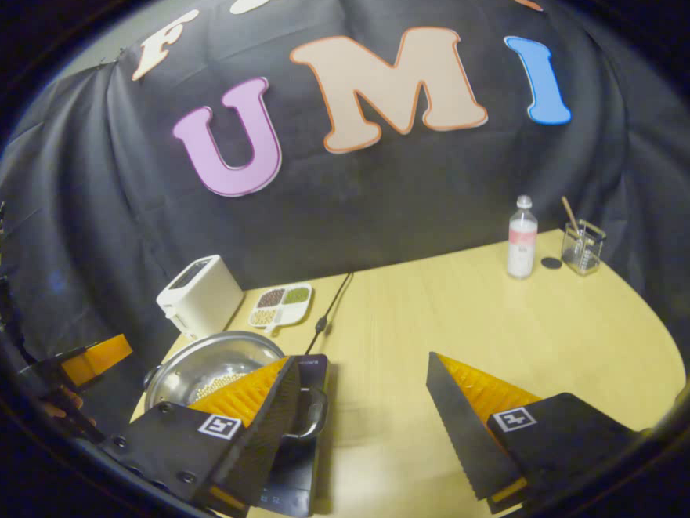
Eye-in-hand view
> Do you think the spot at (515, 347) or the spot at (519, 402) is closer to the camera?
spot at (519, 402)
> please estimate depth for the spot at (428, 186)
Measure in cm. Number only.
51.0
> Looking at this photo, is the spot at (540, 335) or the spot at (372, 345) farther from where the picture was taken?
spot at (372, 345)
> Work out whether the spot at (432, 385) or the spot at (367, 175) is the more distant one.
spot at (367, 175)
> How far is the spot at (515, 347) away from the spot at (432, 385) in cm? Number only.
29.1
